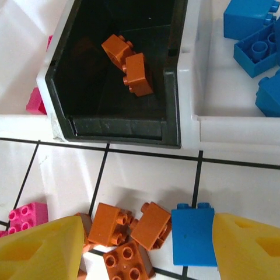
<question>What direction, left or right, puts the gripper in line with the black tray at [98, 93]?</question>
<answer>Left</answer>
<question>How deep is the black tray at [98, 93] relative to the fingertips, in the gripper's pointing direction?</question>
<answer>7.8 inches</answer>
